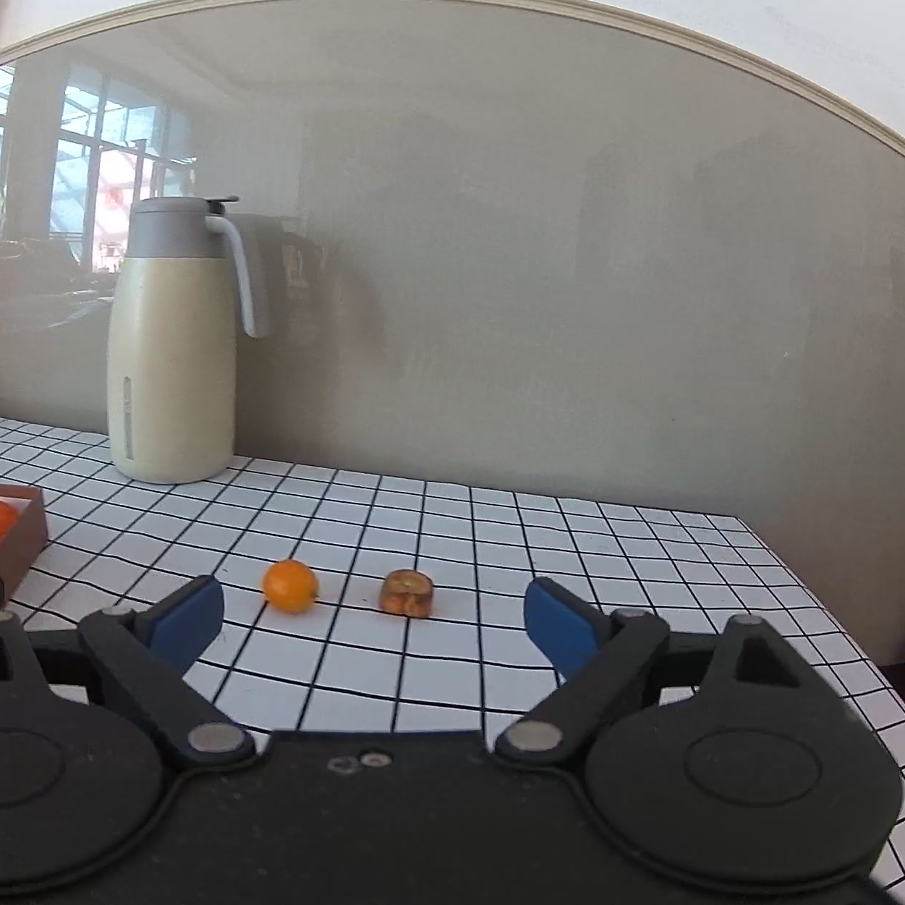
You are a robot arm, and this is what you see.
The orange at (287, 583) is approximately 1.4 inches in width.
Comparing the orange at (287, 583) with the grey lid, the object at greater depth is the grey lid.
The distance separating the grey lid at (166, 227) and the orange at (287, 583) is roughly 12.8 inches.
